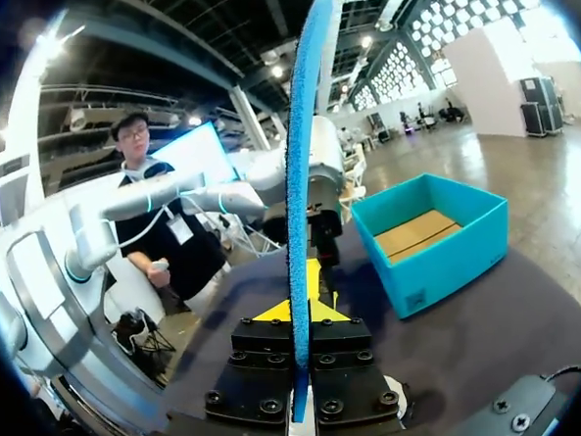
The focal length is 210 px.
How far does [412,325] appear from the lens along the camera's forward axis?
0.972 ft

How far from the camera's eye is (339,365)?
59mm

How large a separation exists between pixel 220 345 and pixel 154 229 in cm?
62.6

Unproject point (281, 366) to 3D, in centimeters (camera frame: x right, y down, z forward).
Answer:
(-0.4, 5.5, 6.2)

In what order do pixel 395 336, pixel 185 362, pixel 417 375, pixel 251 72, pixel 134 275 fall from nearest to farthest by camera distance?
pixel 417 375 → pixel 395 336 → pixel 185 362 → pixel 134 275 → pixel 251 72

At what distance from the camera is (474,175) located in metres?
2.079

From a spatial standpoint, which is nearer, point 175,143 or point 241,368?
point 241,368

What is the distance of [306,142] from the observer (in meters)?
0.061

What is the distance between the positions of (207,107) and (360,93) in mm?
5837

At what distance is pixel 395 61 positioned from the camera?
17.496ft

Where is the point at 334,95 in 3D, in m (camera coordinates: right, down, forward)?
(1.656, -4.828, 6.954)

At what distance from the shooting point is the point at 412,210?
0.610m

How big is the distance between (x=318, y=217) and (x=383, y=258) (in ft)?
0.489

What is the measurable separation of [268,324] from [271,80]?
27.271ft

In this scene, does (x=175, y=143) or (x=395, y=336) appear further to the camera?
(x=175, y=143)

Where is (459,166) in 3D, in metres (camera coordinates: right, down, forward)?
(2.888, -0.927, 2.580)

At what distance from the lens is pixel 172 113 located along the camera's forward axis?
5.445 m

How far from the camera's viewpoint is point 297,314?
0.073m

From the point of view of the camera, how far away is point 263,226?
298 mm

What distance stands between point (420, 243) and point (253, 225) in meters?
2.583

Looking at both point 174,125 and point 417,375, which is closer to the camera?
point 417,375

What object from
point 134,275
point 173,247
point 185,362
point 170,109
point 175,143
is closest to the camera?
point 185,362

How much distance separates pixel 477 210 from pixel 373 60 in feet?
29.194
